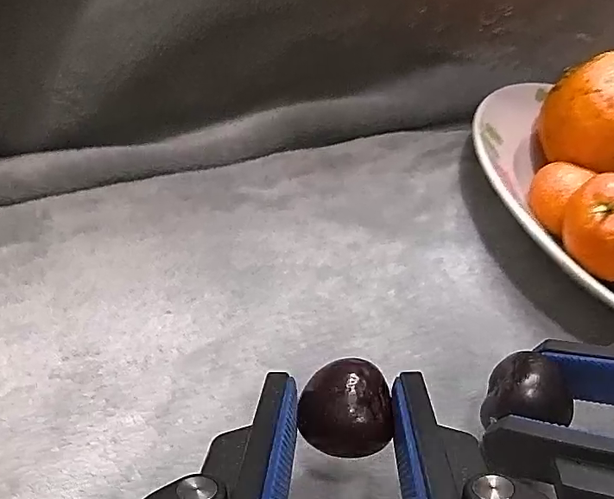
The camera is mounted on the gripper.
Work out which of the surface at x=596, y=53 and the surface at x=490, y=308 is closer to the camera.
surface at x=490, y=308
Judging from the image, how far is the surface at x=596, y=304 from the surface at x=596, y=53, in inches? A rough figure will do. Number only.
7
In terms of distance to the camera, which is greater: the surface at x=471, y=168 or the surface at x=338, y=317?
surface at x=471, y=168
